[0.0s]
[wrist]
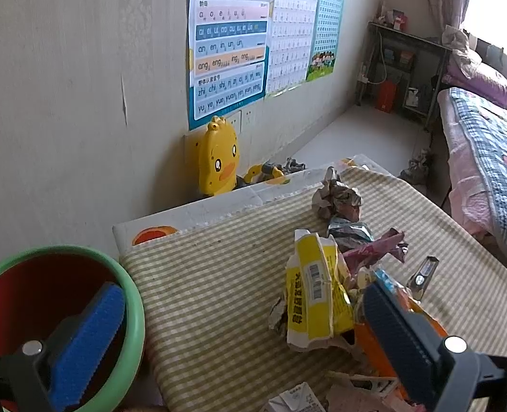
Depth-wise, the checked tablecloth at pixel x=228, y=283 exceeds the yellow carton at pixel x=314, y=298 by 9.4 centimeters.
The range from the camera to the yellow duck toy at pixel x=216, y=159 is 78.8 centimeters.
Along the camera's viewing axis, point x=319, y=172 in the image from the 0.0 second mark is 55.6 centimeters out.
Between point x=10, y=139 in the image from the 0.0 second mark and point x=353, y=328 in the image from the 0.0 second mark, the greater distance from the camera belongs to point x=10, y=139 in the image from the 0.0 second mark.
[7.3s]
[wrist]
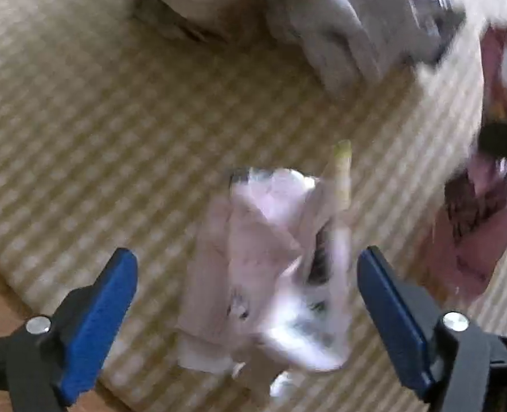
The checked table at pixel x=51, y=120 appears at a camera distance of 14.6 centimeters.
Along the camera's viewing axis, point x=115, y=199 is 14.7 centimeters out.
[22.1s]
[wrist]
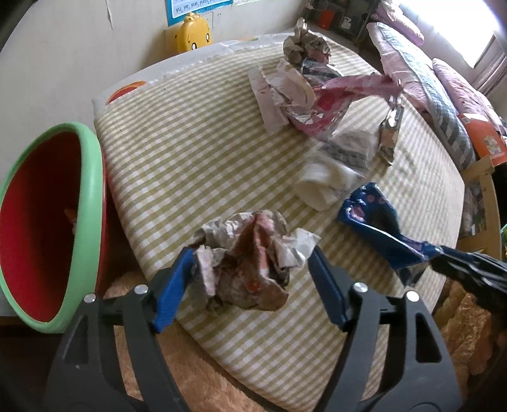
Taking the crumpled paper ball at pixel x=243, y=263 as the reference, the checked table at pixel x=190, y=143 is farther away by 7.2 centimeters.
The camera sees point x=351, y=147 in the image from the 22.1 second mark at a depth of 16.3 centimeters.
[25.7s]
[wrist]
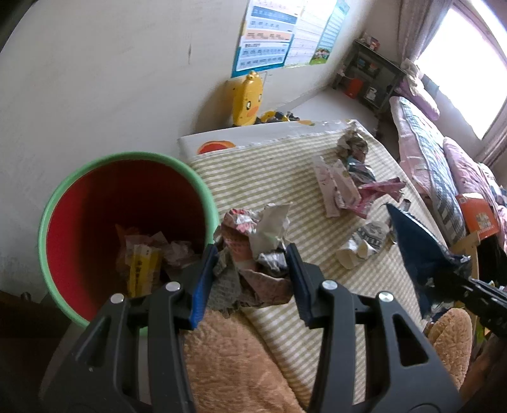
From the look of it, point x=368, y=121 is 169.6 centimeters from the camera.
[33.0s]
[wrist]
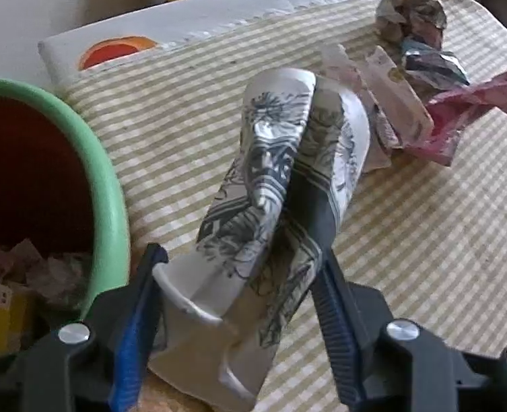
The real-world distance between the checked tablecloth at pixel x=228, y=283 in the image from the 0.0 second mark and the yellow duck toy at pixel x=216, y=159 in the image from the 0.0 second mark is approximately 49.6 centimeters.
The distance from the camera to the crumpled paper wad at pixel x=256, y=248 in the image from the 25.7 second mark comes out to 9.5 centimeters.
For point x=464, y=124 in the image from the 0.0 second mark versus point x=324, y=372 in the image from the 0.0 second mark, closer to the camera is point x=324, y=372 in the image from the 0.0 second mark.
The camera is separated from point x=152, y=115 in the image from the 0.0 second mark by 63.3 centimeters.
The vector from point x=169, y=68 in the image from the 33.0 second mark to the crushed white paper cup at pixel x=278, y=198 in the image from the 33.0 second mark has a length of 23.3 centimeters.
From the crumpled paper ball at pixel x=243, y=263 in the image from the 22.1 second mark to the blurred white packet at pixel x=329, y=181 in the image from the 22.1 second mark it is 9.5 centimeters.
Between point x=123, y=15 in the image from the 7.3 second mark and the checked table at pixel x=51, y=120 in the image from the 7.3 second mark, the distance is 7.2 centimeters.
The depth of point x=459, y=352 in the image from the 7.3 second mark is 6.3 centimeters.
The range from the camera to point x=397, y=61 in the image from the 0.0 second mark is 213.3 centimeters.
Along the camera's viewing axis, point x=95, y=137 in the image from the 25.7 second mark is 32.3 centimeters out.
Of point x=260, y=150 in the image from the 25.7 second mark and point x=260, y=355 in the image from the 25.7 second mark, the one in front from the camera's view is point x=260, y=355 in the image from the 25.7 second mark.
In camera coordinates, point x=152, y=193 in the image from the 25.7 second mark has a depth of 28.6 centimeters.
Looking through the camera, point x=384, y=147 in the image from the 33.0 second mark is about 28.1 centimeters away.
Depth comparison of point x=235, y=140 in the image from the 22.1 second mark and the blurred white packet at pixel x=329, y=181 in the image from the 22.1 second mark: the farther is point x=235, y=140 in the image from the 22.1 second mark.
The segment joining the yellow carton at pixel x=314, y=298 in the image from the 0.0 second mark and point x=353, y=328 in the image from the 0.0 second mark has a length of 4.6 centimeters.
